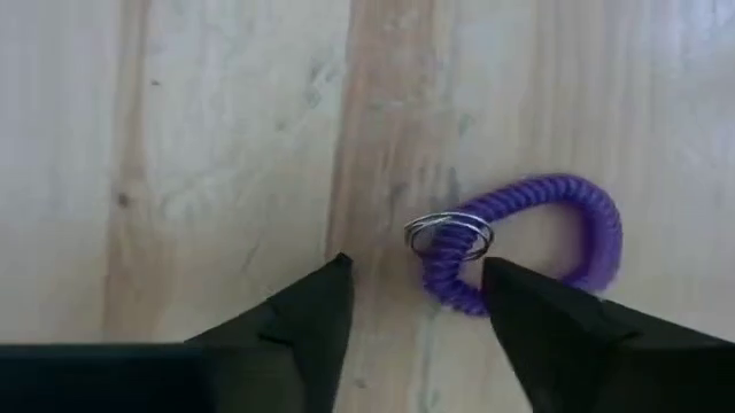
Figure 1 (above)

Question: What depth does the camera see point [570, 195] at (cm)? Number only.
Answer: 10.6

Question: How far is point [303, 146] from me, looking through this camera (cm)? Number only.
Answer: 10.2

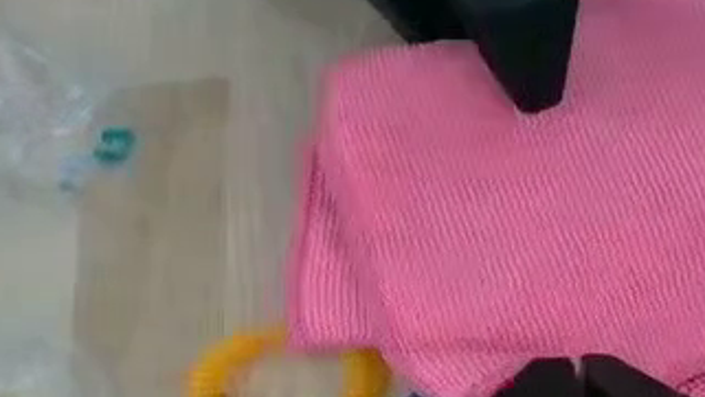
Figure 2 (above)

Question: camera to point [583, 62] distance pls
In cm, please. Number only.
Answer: 18.7

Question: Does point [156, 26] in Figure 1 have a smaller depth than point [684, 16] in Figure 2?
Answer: yes

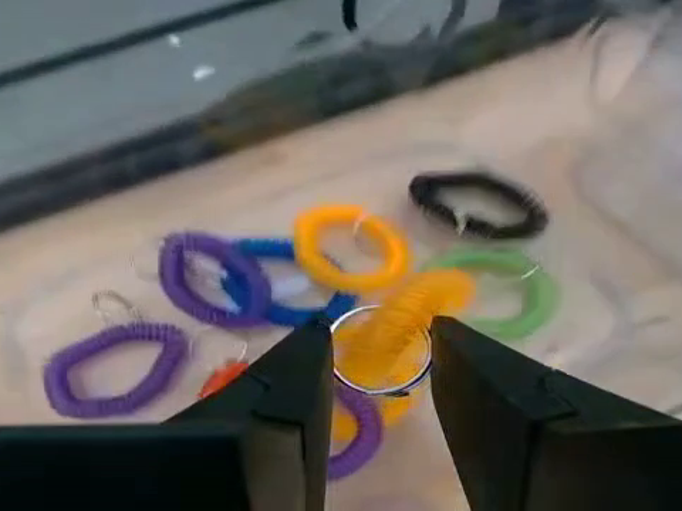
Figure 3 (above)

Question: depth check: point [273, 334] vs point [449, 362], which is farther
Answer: point [273, 334]

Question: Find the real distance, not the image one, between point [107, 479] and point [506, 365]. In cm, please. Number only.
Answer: 5.9

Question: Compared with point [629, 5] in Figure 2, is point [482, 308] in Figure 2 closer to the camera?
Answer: yes

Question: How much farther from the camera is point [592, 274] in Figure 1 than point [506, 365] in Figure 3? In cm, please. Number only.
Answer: 3.5

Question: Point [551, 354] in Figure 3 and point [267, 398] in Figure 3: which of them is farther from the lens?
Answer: point [551, 354] in Figure 3

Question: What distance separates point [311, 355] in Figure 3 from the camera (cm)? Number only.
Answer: 8.5

